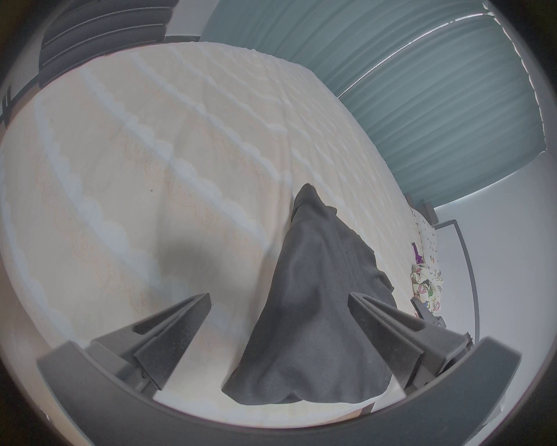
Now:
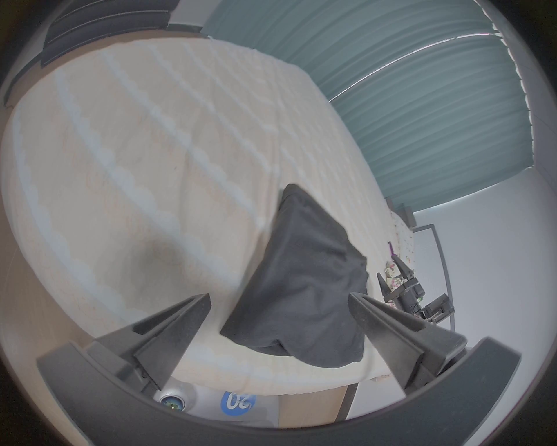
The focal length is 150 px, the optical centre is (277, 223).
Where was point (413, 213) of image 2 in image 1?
[434, 209]
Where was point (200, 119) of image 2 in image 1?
[187, 124]
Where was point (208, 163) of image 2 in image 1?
[196, 177]
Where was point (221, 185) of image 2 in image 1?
[214, 206]
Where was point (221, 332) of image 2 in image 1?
[225, 389]
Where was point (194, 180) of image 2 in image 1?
[177, 204]
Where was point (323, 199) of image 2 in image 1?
[344, 207]
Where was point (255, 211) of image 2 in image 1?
[262, 236]
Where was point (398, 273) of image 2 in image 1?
[424, 279]
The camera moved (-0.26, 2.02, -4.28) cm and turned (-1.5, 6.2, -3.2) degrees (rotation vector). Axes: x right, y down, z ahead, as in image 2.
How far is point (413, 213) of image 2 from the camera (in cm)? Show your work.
In image 1: (434, 209)
Lens distortion: too large to triangulate
Depth ~ 154.0 cm
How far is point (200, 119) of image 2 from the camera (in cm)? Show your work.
In image 1: (187, 124)
Lens distortion: too large to triangulate
Depth ~ 15.0 cm
